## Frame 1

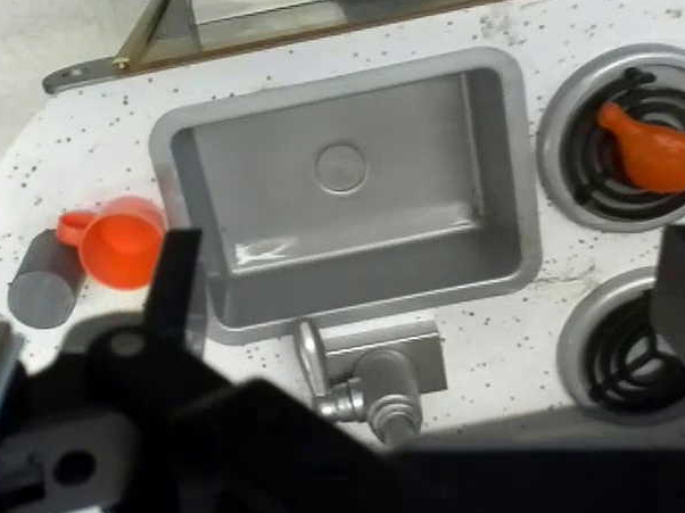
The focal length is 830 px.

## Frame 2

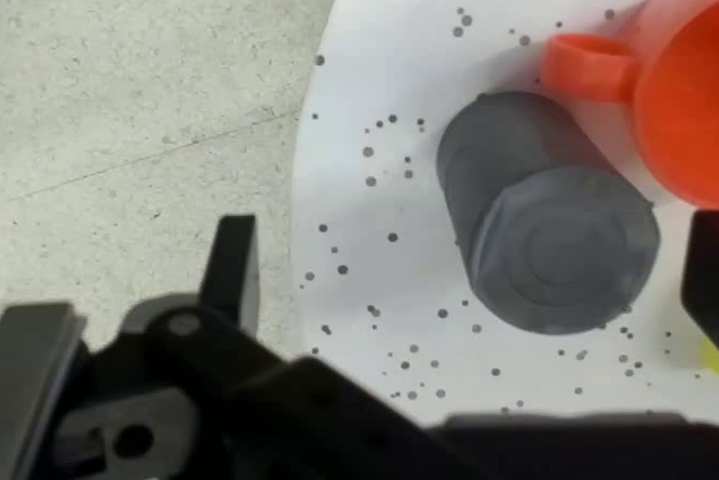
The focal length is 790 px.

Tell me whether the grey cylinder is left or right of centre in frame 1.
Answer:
left
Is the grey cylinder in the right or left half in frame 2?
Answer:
right
